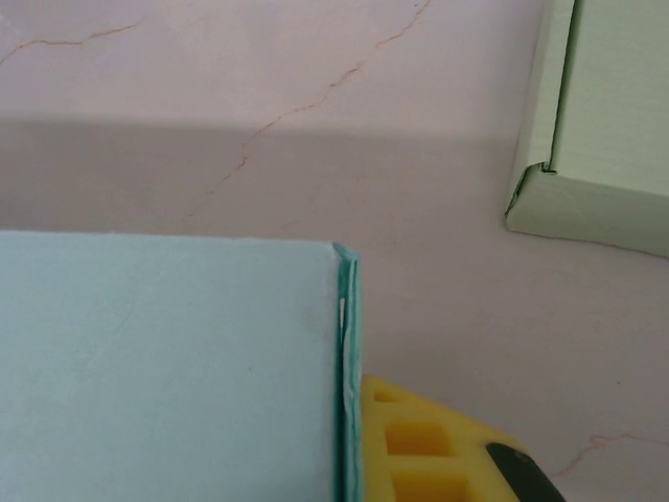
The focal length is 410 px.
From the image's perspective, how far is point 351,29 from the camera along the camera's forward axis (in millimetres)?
186

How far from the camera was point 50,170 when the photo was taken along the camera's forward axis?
19.6 cm

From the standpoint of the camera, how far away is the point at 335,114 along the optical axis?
0.576 ft

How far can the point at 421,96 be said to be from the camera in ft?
0.559

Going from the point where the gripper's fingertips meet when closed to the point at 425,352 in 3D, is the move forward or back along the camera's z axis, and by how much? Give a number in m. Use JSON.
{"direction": "forward", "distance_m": 0.049}

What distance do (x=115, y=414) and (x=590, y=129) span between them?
0.127m

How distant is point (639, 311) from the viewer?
13.4 cm

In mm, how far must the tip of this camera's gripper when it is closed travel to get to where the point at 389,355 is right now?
55

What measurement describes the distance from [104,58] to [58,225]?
0.298ft

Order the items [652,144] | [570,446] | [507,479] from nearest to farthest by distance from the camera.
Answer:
1. [507,479]
2. [652,144]
3. [570,446]

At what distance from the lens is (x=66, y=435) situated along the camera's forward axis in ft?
0.168

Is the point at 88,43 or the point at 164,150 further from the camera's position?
the point at 88,43

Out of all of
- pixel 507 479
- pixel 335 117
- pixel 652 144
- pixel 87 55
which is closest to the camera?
pixel 507 479

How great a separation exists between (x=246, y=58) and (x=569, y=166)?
15.0 centimetres

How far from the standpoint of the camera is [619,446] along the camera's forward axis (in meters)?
0.126

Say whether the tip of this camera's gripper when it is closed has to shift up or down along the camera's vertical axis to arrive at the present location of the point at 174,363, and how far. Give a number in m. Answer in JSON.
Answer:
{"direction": "up", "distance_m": 0.018}

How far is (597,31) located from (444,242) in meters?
0.078

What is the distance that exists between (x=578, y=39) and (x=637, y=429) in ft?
0.392

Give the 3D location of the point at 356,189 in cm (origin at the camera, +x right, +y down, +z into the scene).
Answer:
(1.0, -2.4, 16.4)

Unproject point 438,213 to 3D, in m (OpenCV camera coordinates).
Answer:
(0.040, -0.014, 0.156)

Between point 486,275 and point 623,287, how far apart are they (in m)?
0.044

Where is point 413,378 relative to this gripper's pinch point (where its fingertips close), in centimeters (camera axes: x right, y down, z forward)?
(2.7, 1.0, 4.8)

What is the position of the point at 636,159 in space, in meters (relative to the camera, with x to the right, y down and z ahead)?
(0.080, -0.024, 0.107)

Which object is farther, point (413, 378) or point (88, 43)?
point (88, 43)

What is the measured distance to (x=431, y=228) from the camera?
0.155 meters

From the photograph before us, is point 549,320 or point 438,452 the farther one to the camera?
point 549,320

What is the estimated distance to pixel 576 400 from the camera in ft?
0.429
